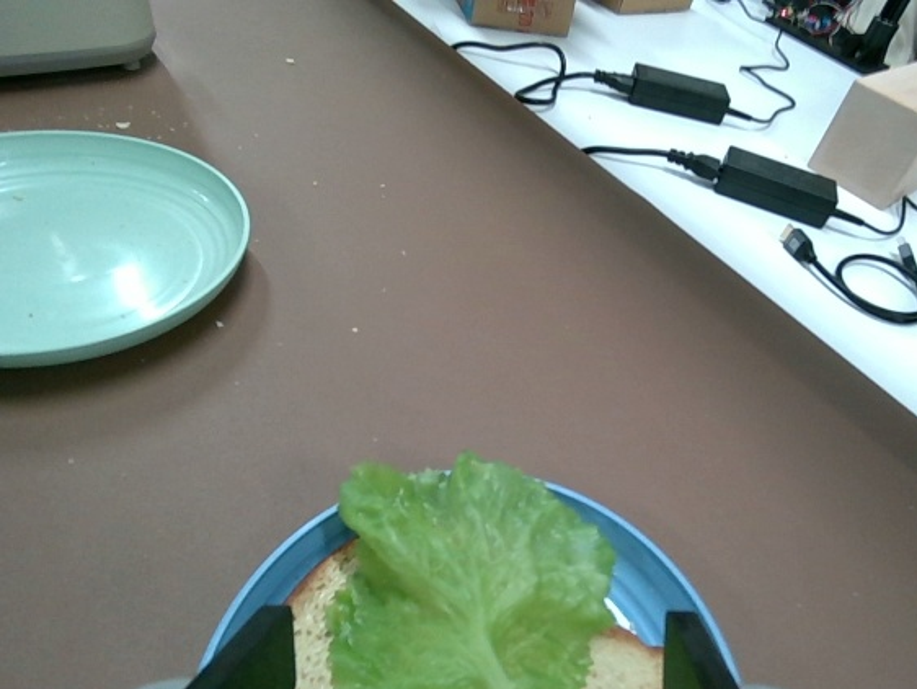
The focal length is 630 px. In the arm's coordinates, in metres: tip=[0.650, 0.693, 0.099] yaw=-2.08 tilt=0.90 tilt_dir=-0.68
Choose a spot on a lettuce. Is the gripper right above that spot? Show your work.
Lettuce: pixel (469, 613)
Spot straight below the gripper: (463, 683)
Gap right in the image ≈ 0.001 m
Gap up in the image ≈ 0.022 m
Image right, in the arm's axes = (cos(yaw), sin(yaw)) = (cos(-2.08), sin(-2.08)) = (-0.487, -0.873)
Image up, in the arm's axes = (-sin(yaw), cos(yaw)) = (0.873, -0.487)
Move = gap right * image right + gap up * image up = 0.001 * (-0.487, -0.873) + 0.022 * (0.873, -0.487) = (0.019, -0.012) m
Goal = tip + move = (0.650, 0.693) + (0.019, -0.012) = (0.669, 0.681) m
Distance to move = sqrt(0.019^2 + (-0.012)^2) = 0.022 m
Lined up (within 0.02 m)? 0.022 >= 0.02, so no
